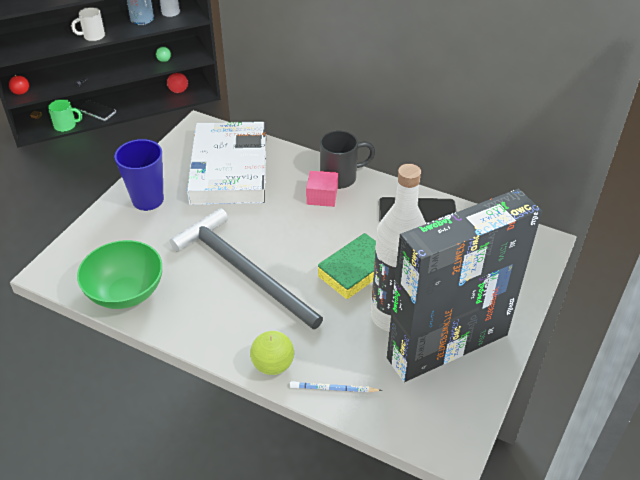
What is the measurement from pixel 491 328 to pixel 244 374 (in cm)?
38.2

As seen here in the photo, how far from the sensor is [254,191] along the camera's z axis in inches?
56.42

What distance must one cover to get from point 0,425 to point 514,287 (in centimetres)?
163.2

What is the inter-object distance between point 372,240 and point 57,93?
80.76 inches

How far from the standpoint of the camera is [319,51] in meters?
1.587

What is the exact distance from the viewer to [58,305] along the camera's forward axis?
128.3 centimetres

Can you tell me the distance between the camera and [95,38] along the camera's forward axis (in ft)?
9.565

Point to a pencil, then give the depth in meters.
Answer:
(333,387), 1.157 meters

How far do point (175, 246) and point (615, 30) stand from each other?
815 millimetres

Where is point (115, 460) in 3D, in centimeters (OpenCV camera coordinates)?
(-55.1, 59.4, 210.9)

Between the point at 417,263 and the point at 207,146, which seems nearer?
the point at 417,263

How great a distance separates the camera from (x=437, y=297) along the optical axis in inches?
41.70

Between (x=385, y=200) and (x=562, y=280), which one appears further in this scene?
(x=562, y=280)

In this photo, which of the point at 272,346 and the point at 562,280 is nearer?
the point at 272,346

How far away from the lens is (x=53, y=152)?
9.956 feet

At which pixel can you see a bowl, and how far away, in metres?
[120,274], 1.318 metres

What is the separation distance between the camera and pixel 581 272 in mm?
2598

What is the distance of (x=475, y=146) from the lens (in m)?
1.556

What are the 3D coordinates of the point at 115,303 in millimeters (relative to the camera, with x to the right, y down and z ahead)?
(-318, 99, 1219)
